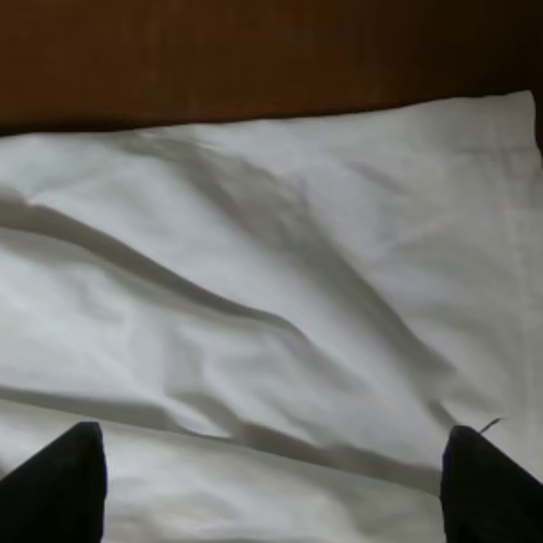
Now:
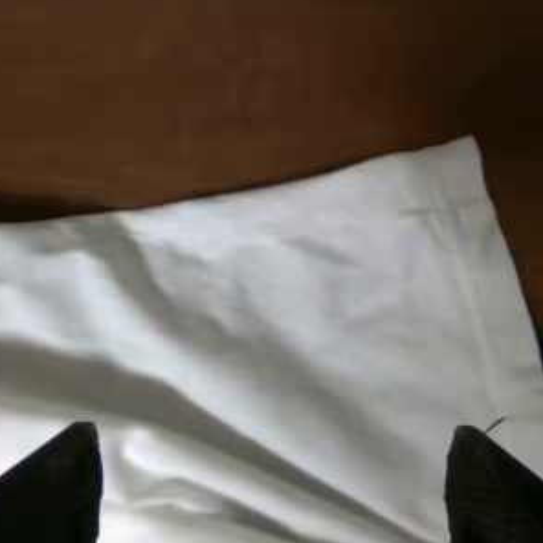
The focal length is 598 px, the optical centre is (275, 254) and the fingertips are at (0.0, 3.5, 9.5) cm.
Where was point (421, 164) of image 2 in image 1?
[481, 109]
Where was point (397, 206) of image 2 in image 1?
[454, 144]
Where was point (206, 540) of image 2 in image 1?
[226, 462]
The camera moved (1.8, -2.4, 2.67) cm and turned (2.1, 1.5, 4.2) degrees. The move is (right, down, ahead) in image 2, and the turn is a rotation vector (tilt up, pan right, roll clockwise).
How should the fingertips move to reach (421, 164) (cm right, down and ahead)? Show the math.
Match in image 1: (481, 109)
Lens distortion: small
With the camera's turn undone = (481, 109) rotated by (-2.1, -1.5, -4.2) degrees = (452, 119)
Disparity in y = 119 − 164 = -45 px
Pixels from centre = 119 − 254 = -135 px
Depth = (focal length × move down − pixels from centre × move ahead) ÷ disparity = (598 × (-2.4) − (-135) × 2.67) ÷ (-45) = (-1435.2 − (-360.45)) ÷ (-45) = -1074.75 ÷ (-45) = 23.9 cm
Right of the camera = (x − centre x) × depth ÷ focal length = (421 − 275) × 23.9 ÷ 598 = 5.8 cm
Down from the camera = (y − centre y) × depth ÷ focal length = (164 − 254) × 23.9 ÷ 598 = -3.6 cm
From the fingertips = (right, down, depth) − fingertips = (5.8, -3.6, 23.9) − (0.0, 3.5, 9.5) = (5.8, -7.1, 14.4) cm
Would the fingertips close on that exact spot? no
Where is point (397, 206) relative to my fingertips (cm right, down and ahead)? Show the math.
Match in image 1: (454, 144)
Lens distortion: small
With the camera's turn undone = (454, 144) rotated by (-2.1, -1.5, -4.2) degrees = (428, 155)
Disparity in y = 155 − 206 = -51 px
Pixels from centre = 155 − 254 = -99 px
Depth = (focal length × move down − pixels from centre × move ahead) ÷ disparity = (598 × (-2.4) − (-99) × 2.67) ÷ (-51) = (-1435.2 − (-264.33)) ÷ (-51) = -1170.87 ÷ (-51) = 23.0 cm
Right of the camera = (x − centre x) × depth ÷ focal length = (397 − 275) × 23.0 ÷ 598 = 4.7 cm
Down from the camera = (y − centre y) × depth ÷ focal length = (206 − 254) × 23.0 ÷ 598 = -1.8 cm
From the fingertips = (right, down, depth) − fingertips = (4.7, -1.8, 23.0) − (0.0, 3.5, 9.5) = (4.7, -5.3, 13.5) cm
Would the fingertips close on that exact spot? no
